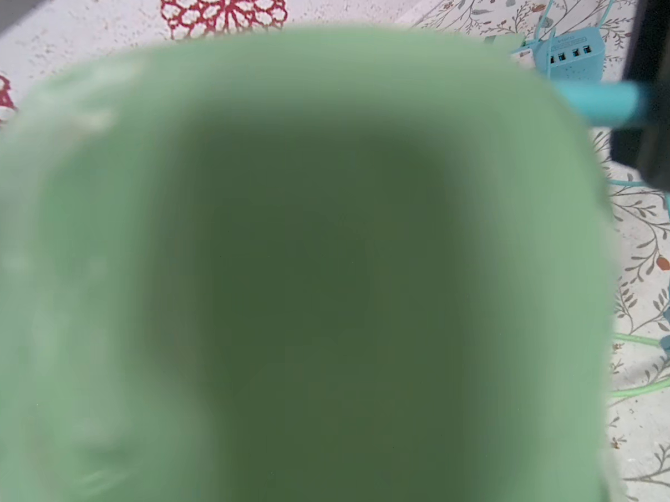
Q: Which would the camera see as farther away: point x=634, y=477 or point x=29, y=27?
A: point x=29, y=27
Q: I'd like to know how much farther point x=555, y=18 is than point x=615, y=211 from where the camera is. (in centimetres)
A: 16.4 cm
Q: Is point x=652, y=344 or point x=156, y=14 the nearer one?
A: point x=652, y=344
